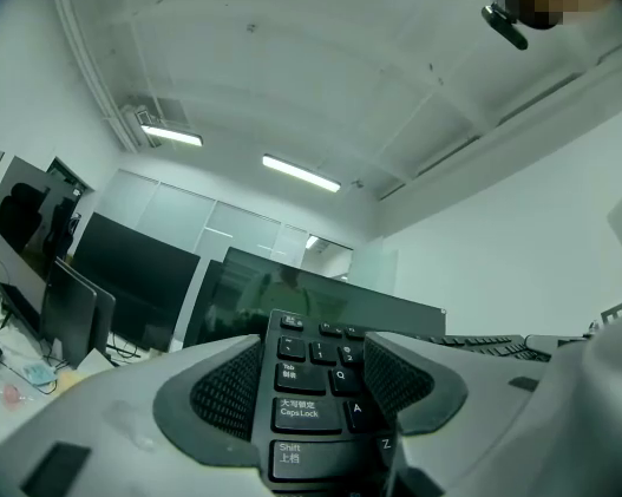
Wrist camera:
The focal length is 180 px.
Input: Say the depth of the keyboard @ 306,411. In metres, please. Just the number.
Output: 0.06
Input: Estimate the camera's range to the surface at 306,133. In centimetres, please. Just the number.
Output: 259
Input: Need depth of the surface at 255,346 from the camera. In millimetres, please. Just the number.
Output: 80
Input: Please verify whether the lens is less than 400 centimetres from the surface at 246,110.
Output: Yes.
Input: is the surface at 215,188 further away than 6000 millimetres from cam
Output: No.
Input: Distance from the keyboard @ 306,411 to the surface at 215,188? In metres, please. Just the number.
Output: 3.43
